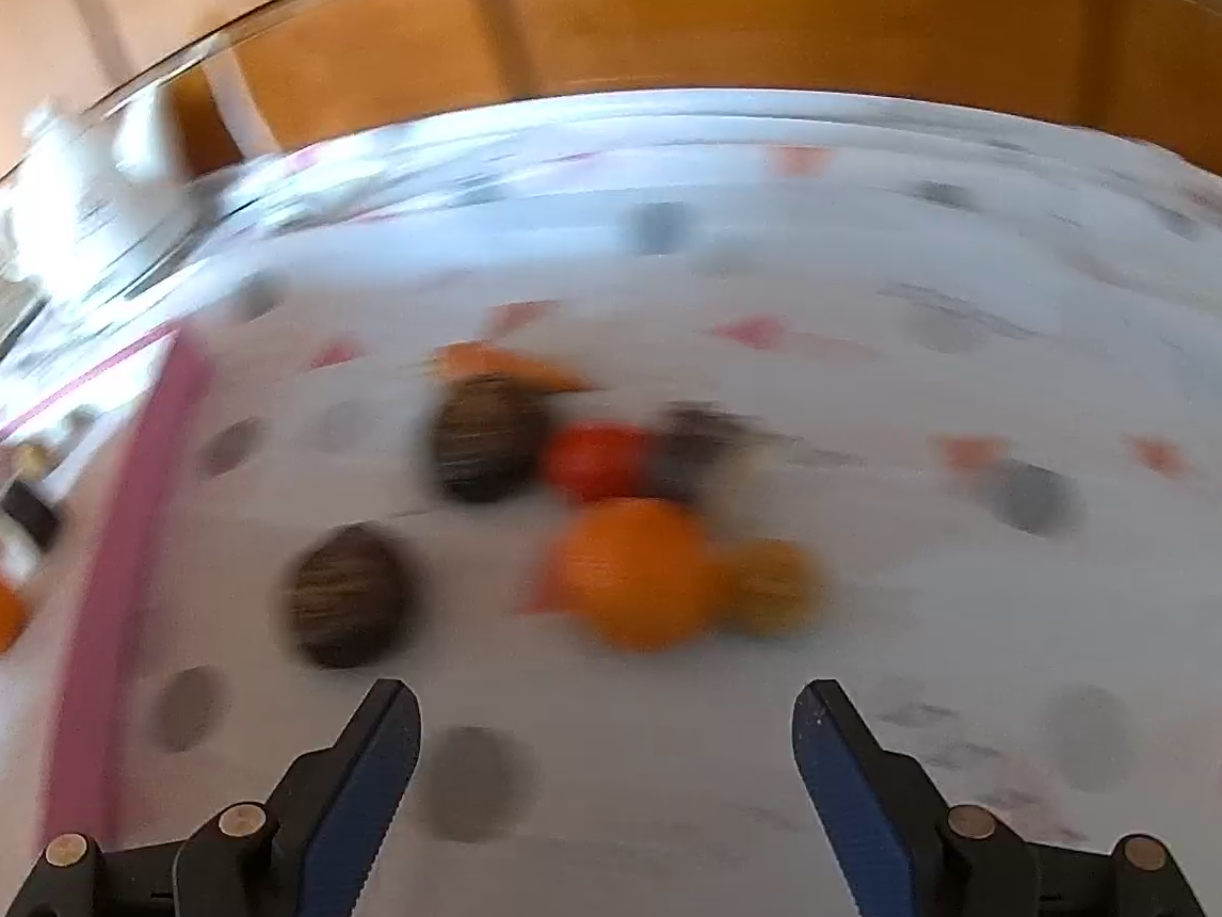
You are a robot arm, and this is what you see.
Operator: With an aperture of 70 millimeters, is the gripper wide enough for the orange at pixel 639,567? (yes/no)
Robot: Yes
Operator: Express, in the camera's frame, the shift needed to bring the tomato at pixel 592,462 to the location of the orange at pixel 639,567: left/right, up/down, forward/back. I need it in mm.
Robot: Right by 11 millimeters, then down by 26 millimeters, then back by 36 millimeters
